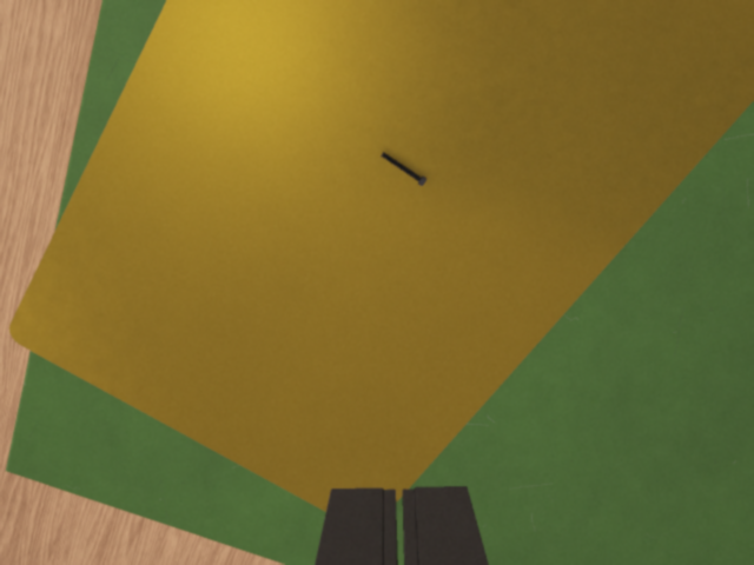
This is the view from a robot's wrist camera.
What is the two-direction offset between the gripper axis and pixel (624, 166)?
Right 10.9 cm, up 0.1 cm
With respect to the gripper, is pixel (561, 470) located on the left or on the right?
Right
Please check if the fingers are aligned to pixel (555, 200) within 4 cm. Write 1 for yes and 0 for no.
0
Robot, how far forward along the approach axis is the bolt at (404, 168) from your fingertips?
23.1 cm
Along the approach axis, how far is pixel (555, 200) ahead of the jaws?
23.1 cm
